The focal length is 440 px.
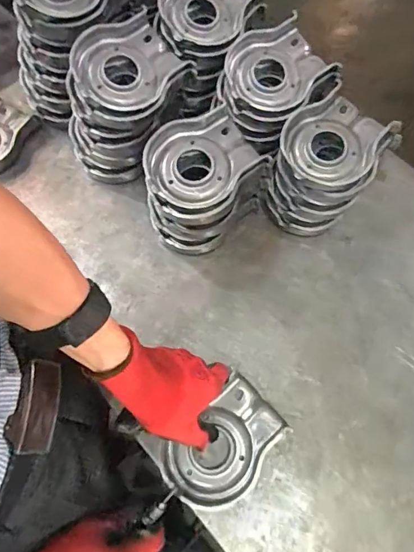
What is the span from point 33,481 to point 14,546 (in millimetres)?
52

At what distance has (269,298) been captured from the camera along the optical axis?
524mm

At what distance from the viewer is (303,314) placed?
0.519 m

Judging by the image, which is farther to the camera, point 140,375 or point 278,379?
point 278,379

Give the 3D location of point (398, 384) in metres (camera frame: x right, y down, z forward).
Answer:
(0.219, 0.123, 0.490)

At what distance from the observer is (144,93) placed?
1.629 ft

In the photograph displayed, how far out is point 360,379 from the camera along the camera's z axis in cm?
49.1

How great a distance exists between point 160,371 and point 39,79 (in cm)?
42.4

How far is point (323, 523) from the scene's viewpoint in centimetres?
43.1

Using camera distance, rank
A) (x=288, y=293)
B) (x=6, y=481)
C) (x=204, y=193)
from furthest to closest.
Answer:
(x=288, y=293), (x=204, y=193), (x=6, y=481)

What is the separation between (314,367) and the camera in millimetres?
496

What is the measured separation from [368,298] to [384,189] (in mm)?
163

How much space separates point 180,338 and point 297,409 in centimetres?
15.1

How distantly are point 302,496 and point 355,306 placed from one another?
0.219 m

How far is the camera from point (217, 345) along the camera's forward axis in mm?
501

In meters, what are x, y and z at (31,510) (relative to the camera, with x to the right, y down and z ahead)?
(-0.138, 0.185, 0.359)

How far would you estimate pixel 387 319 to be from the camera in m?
0.515

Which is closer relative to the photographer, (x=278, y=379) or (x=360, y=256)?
(x=278, y=379)

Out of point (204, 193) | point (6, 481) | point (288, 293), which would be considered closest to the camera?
point (6, 481)

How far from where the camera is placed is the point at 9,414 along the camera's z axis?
0.330 meters

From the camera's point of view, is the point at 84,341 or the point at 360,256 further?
the point at 360,256

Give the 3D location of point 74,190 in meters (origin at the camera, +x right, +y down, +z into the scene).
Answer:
(-0.174, -0.113, 0.586)

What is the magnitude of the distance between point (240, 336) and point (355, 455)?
17.5cm
